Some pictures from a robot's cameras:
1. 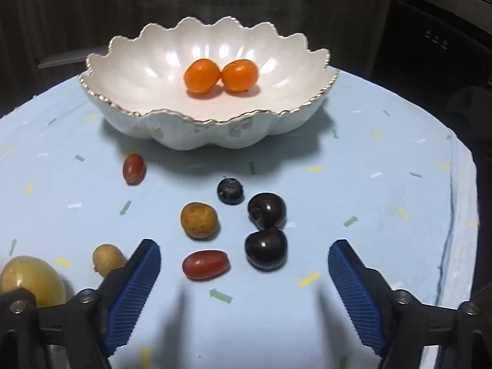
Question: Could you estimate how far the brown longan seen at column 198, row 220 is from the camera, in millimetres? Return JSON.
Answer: {"answer_mm": 173}

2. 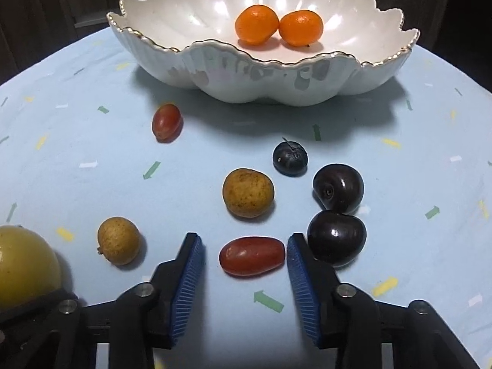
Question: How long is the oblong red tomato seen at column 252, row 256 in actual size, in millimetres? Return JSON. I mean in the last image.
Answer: {"answer_mm": 30}

